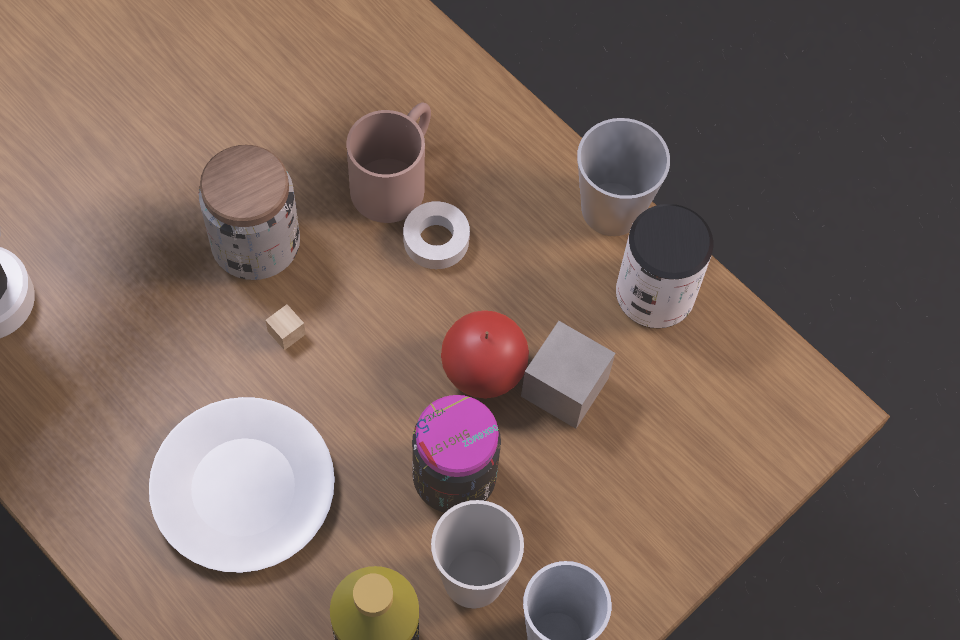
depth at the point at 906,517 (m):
2.1
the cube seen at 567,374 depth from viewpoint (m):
1.4
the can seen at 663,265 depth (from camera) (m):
1.4
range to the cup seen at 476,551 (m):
1.4
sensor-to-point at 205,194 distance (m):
1.4
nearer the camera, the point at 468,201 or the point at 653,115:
point at 468,201
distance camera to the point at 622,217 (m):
1.5
